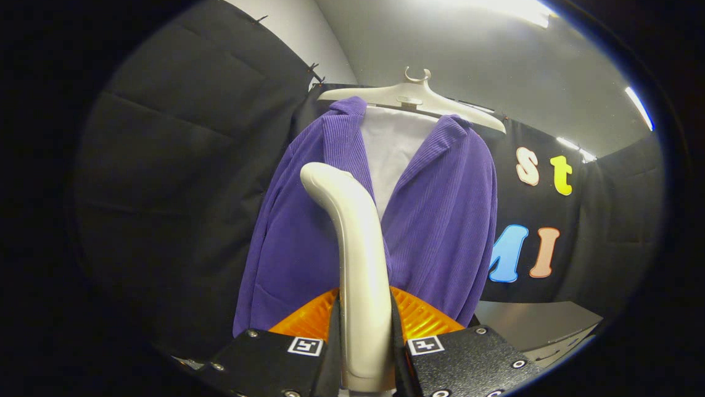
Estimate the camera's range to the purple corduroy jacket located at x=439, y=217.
9.2 inches
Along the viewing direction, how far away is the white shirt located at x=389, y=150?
11.7 inches
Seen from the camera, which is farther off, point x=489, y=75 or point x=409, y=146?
Point x=489, y=75
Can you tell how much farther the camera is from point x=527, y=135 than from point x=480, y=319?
17.9 inches
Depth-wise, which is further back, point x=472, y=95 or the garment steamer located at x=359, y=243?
Point x=472, y=95
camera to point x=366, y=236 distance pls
5.1 inches
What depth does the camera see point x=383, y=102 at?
13.0 inches
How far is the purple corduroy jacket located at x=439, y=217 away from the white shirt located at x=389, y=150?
5.5 inches
